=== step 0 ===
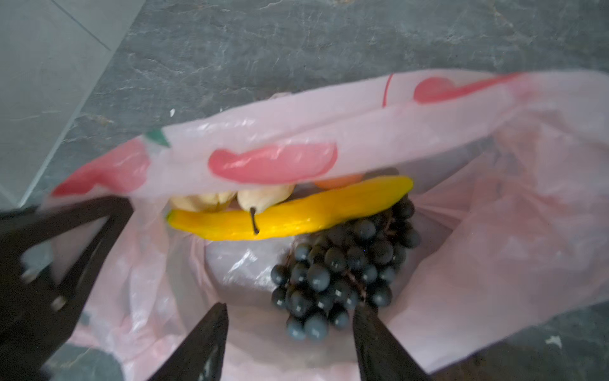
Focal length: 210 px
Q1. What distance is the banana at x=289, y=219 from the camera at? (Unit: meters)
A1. 0.189 meters

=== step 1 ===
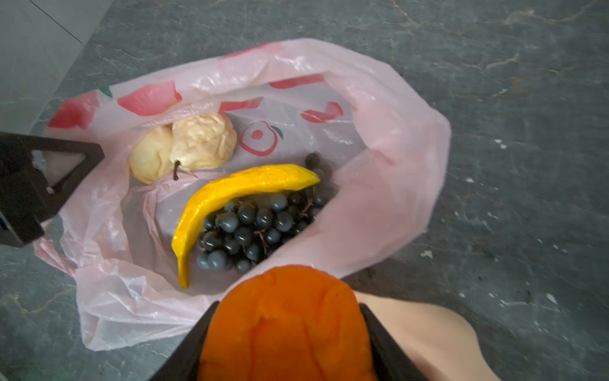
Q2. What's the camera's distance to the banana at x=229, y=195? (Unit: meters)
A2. 0.241 meters

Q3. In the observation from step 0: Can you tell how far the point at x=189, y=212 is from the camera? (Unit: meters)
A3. 0.194 meters

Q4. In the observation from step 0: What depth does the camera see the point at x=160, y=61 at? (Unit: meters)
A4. 0.309 meters

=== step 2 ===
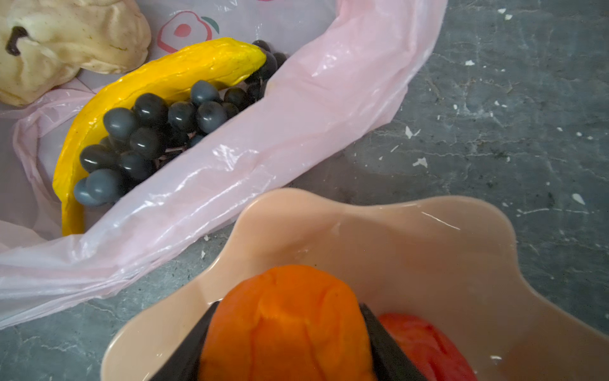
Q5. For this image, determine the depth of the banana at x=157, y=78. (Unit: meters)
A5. 0.149 meters

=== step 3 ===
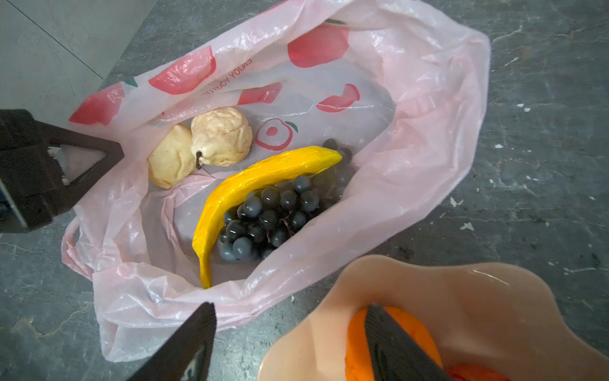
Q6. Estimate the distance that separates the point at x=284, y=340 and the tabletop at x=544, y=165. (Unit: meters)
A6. 0.289 meters

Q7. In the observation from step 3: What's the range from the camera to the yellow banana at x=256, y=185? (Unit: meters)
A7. 0.233 meters

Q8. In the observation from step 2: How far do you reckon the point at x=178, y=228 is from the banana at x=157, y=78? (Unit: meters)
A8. 0.106 meters

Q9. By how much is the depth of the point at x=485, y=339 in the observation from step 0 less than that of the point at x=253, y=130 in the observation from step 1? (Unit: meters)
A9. 0.158 meters

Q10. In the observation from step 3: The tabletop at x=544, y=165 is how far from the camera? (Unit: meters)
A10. 0.210 meters

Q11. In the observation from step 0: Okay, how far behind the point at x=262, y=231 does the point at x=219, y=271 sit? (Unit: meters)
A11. 0.048 meters

